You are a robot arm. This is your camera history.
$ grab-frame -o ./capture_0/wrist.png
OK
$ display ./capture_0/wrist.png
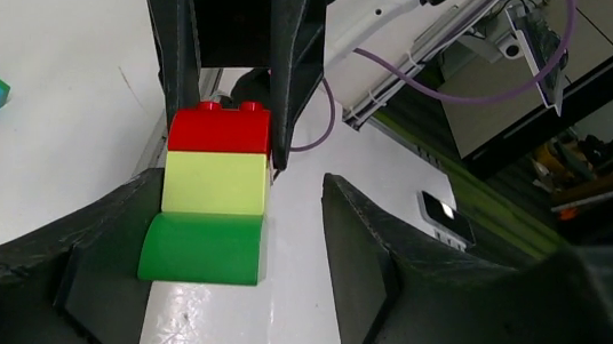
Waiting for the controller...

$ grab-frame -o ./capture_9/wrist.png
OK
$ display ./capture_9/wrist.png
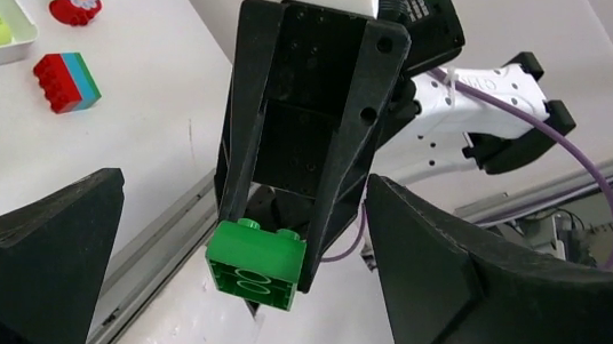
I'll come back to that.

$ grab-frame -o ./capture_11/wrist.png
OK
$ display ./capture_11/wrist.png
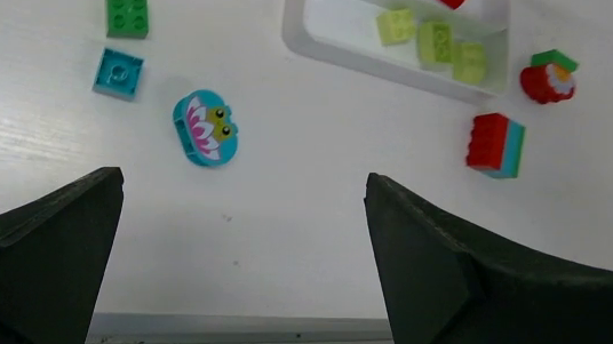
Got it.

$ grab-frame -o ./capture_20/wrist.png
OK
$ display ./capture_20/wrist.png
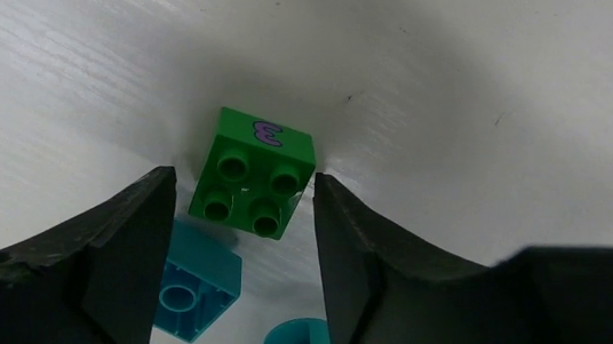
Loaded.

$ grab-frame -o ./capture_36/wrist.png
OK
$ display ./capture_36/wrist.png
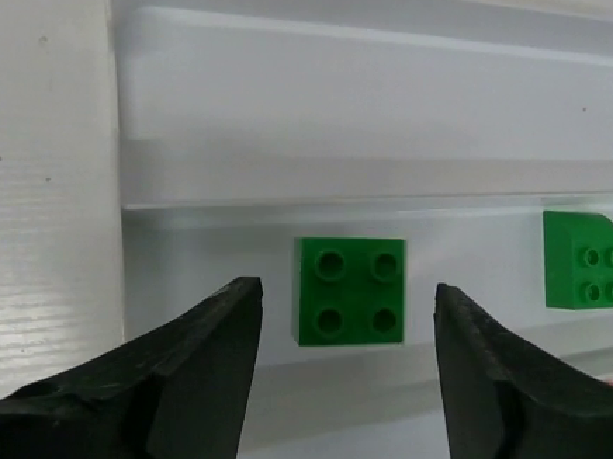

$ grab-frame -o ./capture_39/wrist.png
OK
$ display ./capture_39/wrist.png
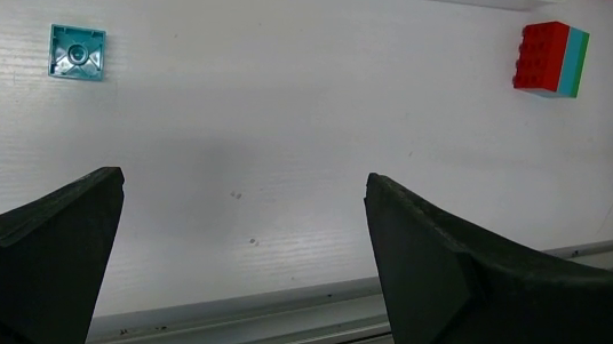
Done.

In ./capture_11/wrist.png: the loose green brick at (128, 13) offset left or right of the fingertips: 10.0 cm left
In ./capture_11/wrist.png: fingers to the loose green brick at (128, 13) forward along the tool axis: 21.5 cm
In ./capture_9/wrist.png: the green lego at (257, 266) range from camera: 15.5 cm
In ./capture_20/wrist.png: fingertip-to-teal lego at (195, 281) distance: 4.0 cm
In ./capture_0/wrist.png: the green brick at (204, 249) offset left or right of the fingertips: 0.8 cm left
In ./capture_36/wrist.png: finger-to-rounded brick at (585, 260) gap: 14.7 cm
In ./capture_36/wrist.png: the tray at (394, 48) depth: 24.5 cm
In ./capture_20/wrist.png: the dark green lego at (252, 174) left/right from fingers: 0.4 cm right
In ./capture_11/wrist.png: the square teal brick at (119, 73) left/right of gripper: left
